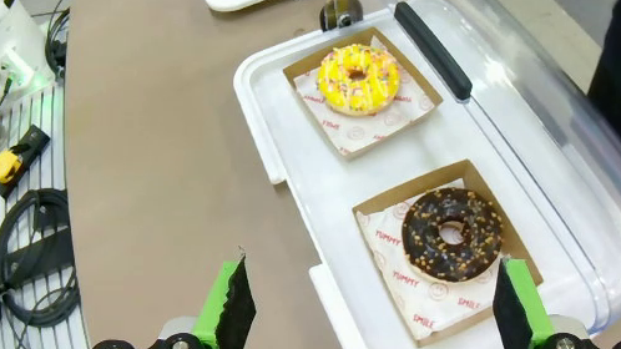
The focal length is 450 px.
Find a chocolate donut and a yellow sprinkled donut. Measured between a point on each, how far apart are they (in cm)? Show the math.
Chocolate donut: pixel (460, 207), depth ≈ 41.1 cm
Yellow sprinkled donut: pixel (358, 76), depth ≈ 50.8 cm
Gap across the image ≈ 16.6 cm
Depth gap = 50.8 − 41.1 = 9.7 cm
Total distance = √(gap across the image² + depth gap²) = √(16.6² + 9.7²) = 19.2 cm
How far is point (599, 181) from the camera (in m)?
0.266
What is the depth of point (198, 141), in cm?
50.7
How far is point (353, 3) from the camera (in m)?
0.526
